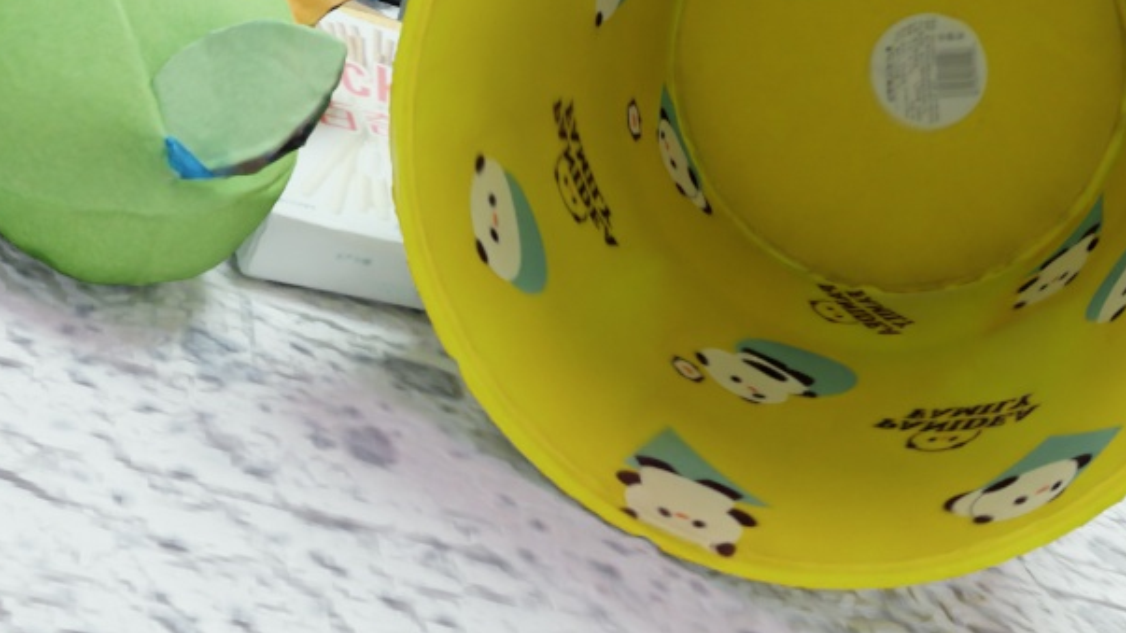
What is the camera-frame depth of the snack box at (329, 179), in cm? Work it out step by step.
Opposite edges: (351, 7), (351, 298)
True size across the line of sight ≈ 9.7 cm
Apparent size = 298 - 7 = 291 px
Focal length ≈ 1710 px
Distance = focal length · true size / apparent size = 1710 · 9.7 / 291 = 57.0 cm
